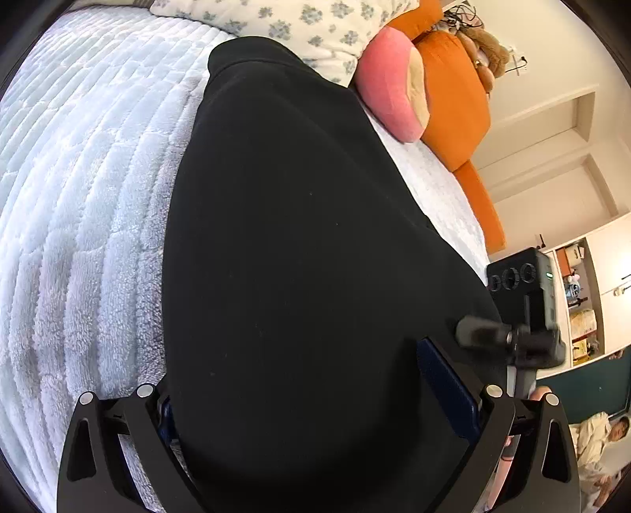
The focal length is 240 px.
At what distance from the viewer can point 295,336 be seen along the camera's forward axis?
0.291 feet

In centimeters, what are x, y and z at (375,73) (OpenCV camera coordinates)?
(12.2, -41.8, 37.1)

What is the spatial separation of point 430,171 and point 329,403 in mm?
796

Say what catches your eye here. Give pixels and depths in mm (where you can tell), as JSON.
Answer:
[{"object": "pink cushion", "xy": [390, 94], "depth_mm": 406}, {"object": "floral pillow", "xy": [284, 23]}, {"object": "white quilted bed", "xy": [79, 205]}, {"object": "large black garment", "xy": [299, 245], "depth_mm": 101}]

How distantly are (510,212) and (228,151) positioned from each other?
269.9cm

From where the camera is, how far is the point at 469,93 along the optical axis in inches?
23.48

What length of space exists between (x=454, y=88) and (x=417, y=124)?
1.301ft

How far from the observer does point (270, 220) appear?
3.83 inches

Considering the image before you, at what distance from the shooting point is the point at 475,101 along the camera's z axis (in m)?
0.63

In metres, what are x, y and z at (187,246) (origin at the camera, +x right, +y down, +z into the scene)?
(-0.048, -0.010, 0.079)

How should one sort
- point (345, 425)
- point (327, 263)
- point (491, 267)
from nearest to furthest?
1. point (345, 425)
2. point (327, 263)
3. point (491, 267)

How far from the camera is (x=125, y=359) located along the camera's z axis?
73 mm

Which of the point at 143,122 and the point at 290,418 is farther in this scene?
the point at 143,122

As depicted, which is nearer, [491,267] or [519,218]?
[491,267]

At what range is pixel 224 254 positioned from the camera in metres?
0.08

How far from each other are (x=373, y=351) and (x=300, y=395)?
4.1 centimetres

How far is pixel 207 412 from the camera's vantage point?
62 millimetres

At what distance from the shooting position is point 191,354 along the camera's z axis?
68 mm
